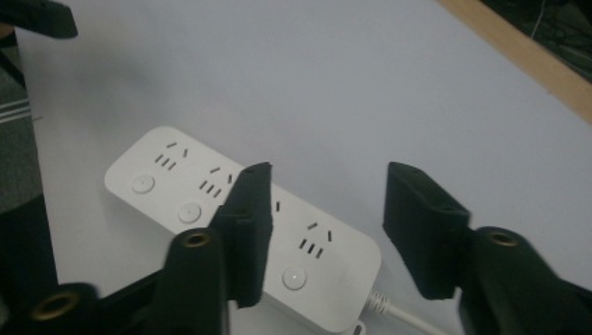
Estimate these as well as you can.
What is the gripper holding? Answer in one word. Nothing
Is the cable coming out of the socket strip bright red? No, the cable is white.
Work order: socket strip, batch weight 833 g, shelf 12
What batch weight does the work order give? 833 g
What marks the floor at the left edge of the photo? Pale stripes
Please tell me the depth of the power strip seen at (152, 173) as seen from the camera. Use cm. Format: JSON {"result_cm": 22.3}
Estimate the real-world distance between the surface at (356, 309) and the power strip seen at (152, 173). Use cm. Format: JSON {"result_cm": 16.9}
